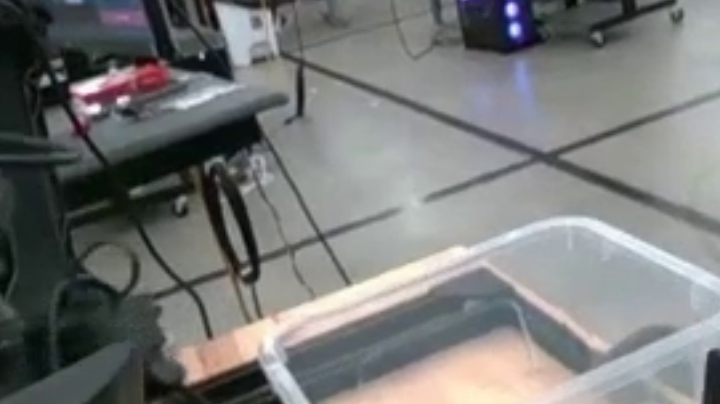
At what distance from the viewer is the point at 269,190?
3.719m

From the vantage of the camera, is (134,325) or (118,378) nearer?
(118,378)

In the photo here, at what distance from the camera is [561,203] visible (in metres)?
3.007

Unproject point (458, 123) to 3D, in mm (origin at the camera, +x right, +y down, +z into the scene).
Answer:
(449, -357, 3990)

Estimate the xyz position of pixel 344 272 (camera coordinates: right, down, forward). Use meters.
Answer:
(-0.054, 0.235, 2.854)

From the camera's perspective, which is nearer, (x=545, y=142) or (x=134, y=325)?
(x=134, y=325)

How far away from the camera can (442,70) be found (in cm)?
478.9

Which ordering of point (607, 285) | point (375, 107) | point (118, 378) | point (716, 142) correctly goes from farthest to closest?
point (375, 107) → point (716, 142) → point (607, 285) → point (118, 378)

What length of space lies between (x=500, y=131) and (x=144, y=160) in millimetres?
2783

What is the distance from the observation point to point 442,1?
5.953 meters

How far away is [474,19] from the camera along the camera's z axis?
4977mm

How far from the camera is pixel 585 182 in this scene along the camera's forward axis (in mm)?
3133

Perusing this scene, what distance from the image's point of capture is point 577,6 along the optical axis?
5.011 metres

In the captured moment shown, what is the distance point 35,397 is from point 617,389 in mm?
415

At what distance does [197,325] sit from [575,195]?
1381 millimetres

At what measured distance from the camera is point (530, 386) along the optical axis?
69.2 centimetres

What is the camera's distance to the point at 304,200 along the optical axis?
3530mm

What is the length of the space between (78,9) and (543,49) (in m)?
3.899

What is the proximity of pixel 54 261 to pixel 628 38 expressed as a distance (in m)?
4.479

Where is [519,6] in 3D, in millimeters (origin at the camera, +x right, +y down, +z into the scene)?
(869, -1065, 4769)

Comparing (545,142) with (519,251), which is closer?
(519,251)

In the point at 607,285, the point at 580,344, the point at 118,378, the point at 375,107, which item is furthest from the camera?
the point at 375,107

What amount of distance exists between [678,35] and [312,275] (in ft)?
8.523
